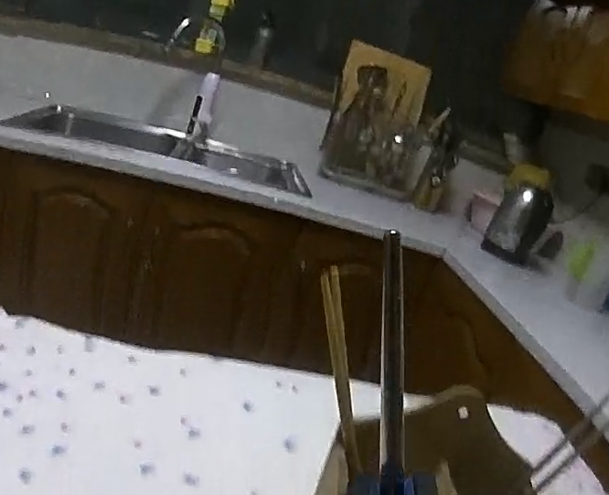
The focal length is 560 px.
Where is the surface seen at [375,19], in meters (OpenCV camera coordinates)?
(0.233, -0.840, 1.964)

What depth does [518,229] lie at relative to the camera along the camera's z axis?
1.66m

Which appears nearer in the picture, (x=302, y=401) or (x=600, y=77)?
(x=302, y=401)

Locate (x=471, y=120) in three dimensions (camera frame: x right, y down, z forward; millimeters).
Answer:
(627, -506, 2109)

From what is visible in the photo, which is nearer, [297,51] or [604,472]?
[604,472]

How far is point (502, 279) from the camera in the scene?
55.24 inches

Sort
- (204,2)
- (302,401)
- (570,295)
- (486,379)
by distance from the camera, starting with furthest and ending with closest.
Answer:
1. (204,2)
2. (570,295)
3. (486,379)
4. (302,401)

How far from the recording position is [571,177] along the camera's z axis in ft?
6.22

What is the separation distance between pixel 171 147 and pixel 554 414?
1324 millimetres

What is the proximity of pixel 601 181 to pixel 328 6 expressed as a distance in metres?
1.12

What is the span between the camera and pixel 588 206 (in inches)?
69.09

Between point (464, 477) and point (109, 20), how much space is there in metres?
1.92

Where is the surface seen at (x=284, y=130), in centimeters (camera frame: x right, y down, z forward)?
(-7.3, -40.2, 193.5)

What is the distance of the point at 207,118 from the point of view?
5.822 ft

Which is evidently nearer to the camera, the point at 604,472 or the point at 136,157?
the point at 604,472

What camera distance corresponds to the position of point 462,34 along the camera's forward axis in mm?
2018

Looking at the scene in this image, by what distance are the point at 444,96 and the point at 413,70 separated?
22.3 centimetres

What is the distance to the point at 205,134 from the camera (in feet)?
5.87

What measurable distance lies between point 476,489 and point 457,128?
190.7cm

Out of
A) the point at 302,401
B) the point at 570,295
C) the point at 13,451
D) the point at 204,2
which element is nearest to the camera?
the point at 13,451

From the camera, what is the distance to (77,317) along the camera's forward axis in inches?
53.24

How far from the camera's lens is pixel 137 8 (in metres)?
1.82

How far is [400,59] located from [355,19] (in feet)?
0.76
